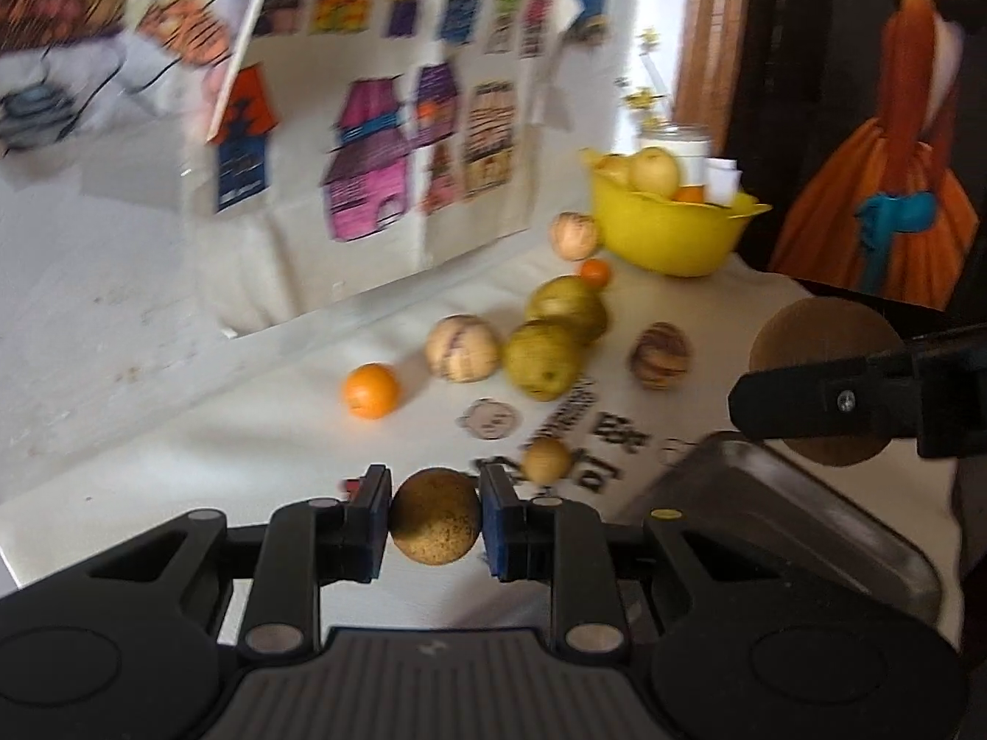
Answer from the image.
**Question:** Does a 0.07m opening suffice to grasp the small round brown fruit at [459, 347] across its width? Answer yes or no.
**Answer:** yes

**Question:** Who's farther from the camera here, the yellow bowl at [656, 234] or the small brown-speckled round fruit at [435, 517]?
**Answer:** The yellow bowl is further away.

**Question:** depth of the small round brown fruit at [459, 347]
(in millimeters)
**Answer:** Roughly 355mm.

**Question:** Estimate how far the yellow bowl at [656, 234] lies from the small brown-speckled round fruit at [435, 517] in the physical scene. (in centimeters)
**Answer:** ~47.4cm

